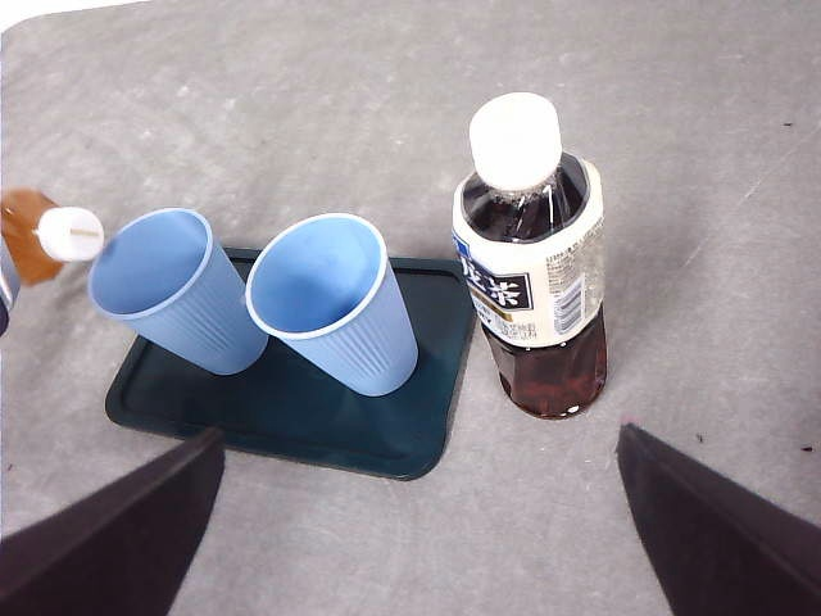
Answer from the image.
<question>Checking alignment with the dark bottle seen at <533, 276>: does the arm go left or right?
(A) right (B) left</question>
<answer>(A) right</answer>
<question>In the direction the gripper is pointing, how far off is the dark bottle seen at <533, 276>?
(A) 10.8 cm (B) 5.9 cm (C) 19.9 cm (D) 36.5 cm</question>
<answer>(A) 10.8 cm</answer>
